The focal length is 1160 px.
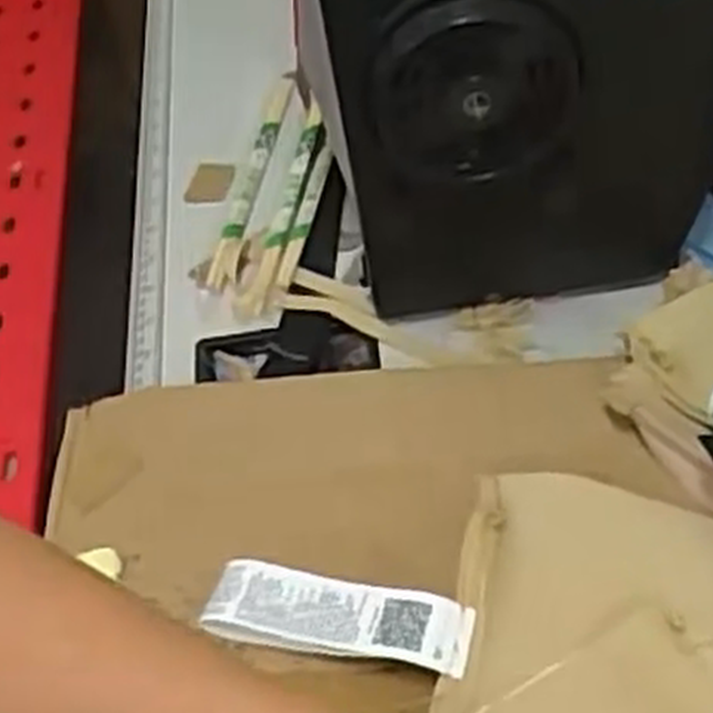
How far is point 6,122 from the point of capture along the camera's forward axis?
1306 mm

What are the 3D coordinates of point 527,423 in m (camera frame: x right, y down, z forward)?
(0.084, 0.033, 0.571)

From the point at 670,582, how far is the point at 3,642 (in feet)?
0.93

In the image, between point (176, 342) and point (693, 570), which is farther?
point (176, 342)

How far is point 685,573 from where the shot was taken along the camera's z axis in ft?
1.57

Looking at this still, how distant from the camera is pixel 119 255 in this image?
5.258 feet

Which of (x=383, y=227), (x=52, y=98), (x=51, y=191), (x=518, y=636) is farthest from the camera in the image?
(x=52, y=98)

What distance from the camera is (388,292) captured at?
0.62m

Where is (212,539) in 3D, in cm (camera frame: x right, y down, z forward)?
(-6.9, 8.7, 56.8)

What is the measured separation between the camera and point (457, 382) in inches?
23.19

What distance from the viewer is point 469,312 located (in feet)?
2.07

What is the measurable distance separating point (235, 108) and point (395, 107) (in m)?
0.83

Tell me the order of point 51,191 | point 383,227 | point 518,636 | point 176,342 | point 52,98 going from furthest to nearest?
point 52,98 > point 51,191 > point 176,342 > point 383,227 > point 518,636

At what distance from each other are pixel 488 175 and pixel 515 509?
15.5 cm

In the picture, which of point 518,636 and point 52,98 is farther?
point 52,98

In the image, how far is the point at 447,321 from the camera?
633mm

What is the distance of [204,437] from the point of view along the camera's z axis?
58.2 centimetres

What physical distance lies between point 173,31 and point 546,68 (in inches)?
35.95

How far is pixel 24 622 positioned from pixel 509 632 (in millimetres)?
237

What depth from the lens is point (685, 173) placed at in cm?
57.3

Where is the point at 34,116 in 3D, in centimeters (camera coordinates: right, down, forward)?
(-35.7, -26.8, 130.0)

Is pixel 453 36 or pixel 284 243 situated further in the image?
pixel 284 243

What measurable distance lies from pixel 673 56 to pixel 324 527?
272 mm
